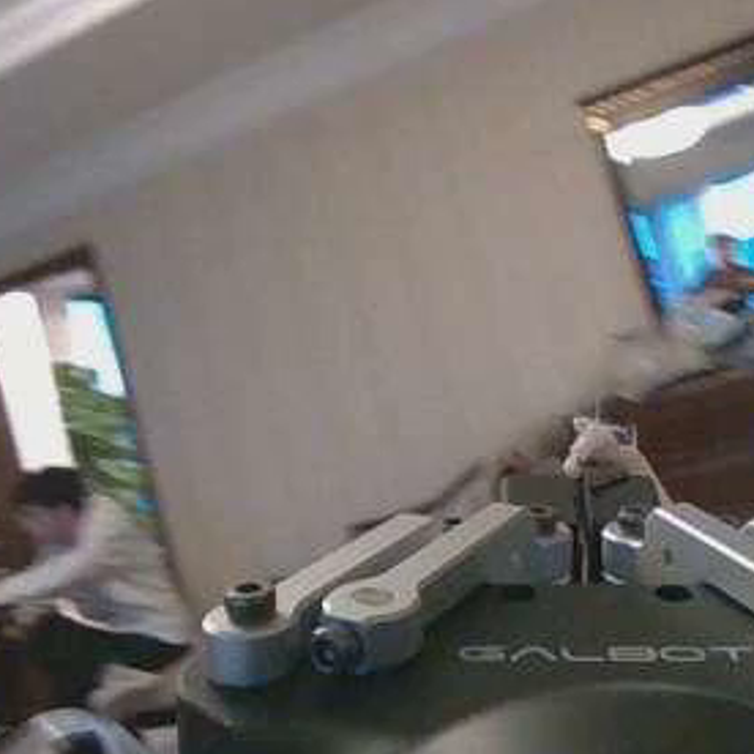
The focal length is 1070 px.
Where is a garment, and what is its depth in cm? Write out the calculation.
Position in the image: (107, 580)
Opposite edges: (84, 623), (112, 500)
Size in pixels = sqrt((112 - 84)^2 + (623 - 500)^2) = 126 px
Physical size ≈ 41.8 cm
Depth = focal length * physical size / size in pixels = 1070 * 41.8 / 126 = 355.0 cm
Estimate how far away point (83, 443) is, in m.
4.805
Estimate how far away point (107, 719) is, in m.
3.456
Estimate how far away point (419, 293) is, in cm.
408.8
